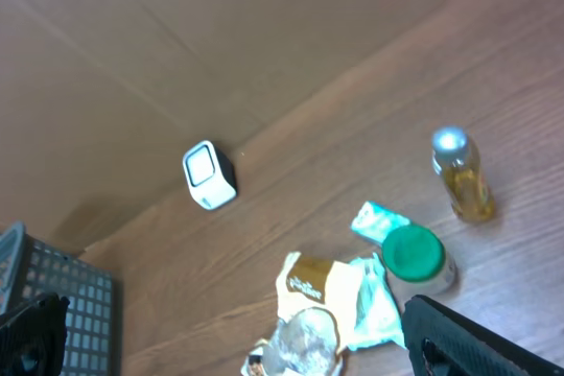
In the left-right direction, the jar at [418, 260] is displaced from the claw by 7.8 in to the right.
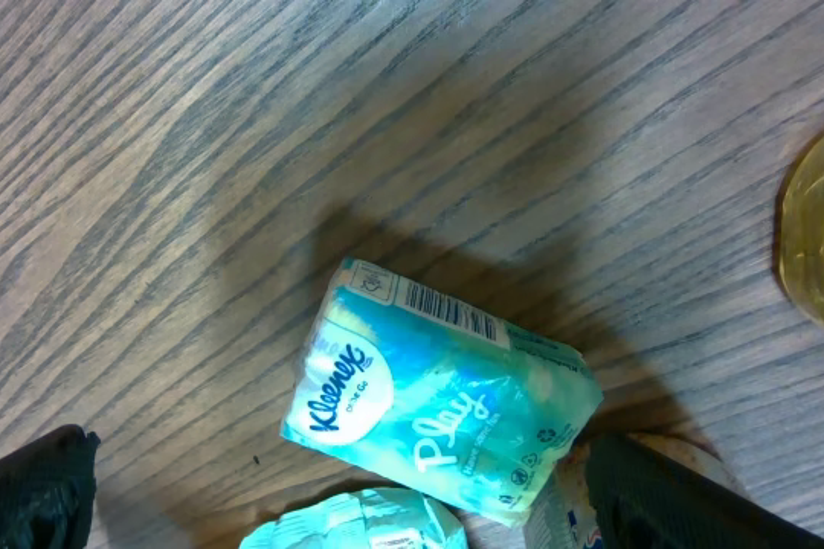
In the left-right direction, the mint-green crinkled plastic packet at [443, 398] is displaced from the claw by 0.9 in to the right.
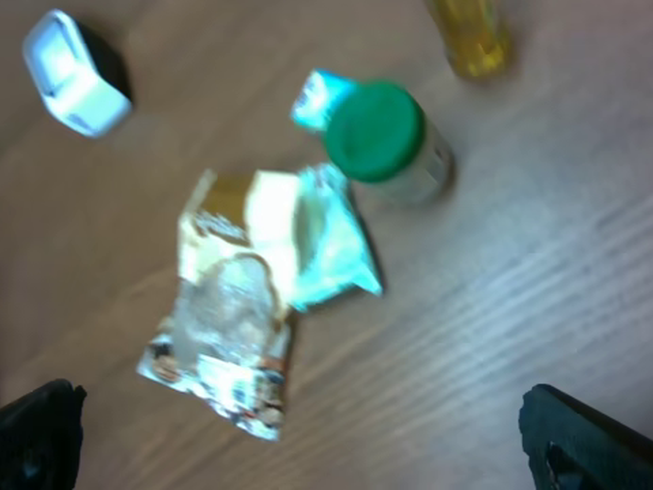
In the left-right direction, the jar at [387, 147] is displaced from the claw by 1.8 in to the right.
